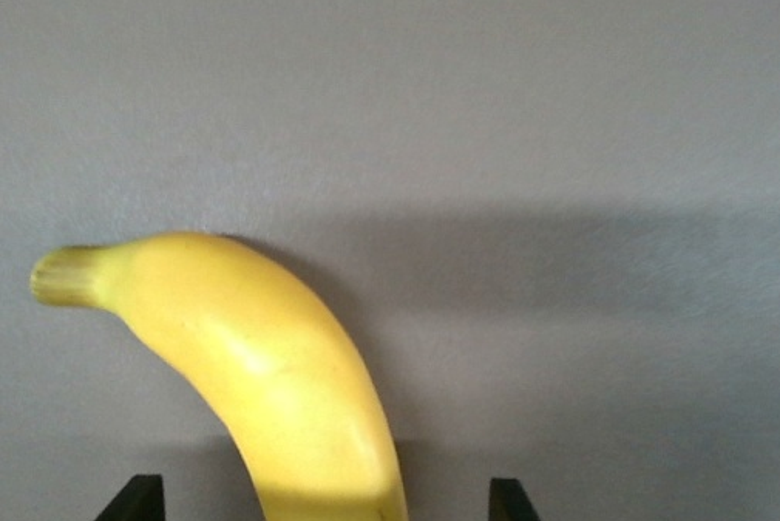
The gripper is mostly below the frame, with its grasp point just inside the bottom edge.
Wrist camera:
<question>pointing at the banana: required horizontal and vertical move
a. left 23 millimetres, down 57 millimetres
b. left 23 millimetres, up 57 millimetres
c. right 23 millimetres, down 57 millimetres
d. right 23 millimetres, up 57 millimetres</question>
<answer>b</answer>
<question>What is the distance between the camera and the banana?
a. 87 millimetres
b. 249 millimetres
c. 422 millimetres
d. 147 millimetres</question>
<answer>d</answer>
